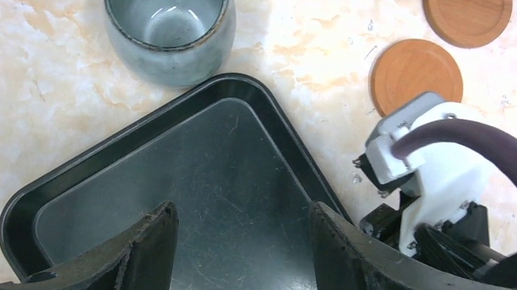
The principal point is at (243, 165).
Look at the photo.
Give the dark grey mug's location relative to the fingertip point as (x, y, z) in cm; axes follow the camera with x right, y down, z forward. -> (-6.5, -15.9, 15.9)
